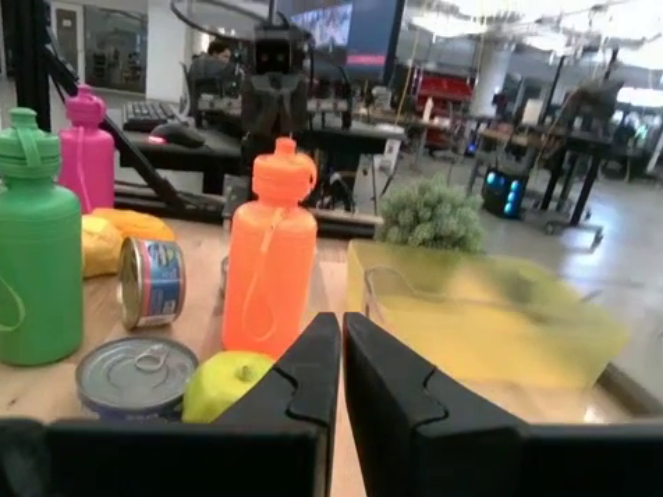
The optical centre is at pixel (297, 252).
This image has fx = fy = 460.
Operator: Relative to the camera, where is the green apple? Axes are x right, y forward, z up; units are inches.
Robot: -1.6, 11.2, -3.2
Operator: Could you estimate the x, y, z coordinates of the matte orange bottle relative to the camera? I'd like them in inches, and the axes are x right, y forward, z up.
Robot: -0.9, 13.6, -0.1
